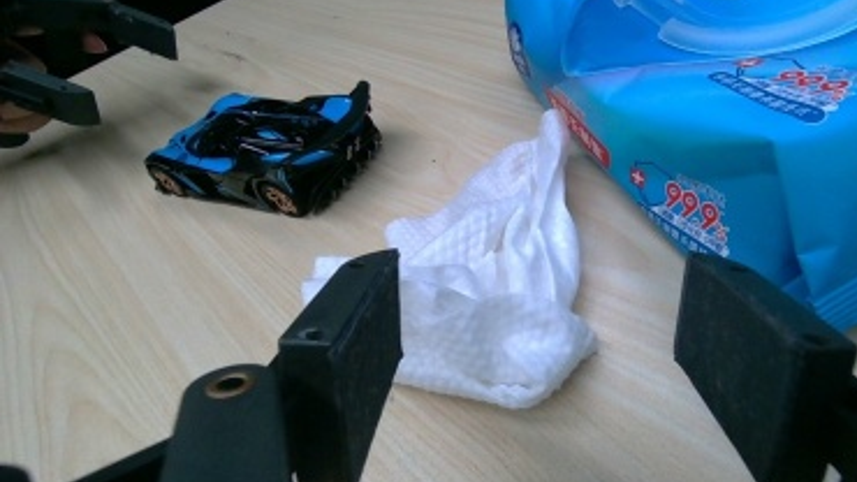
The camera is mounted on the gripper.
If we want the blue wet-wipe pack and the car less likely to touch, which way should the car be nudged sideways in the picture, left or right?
left
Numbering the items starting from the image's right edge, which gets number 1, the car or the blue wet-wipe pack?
the blue wet-wipe pack
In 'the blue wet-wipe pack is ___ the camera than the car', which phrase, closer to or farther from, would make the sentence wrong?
farther from
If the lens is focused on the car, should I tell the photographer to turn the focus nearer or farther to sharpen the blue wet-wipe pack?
nearer
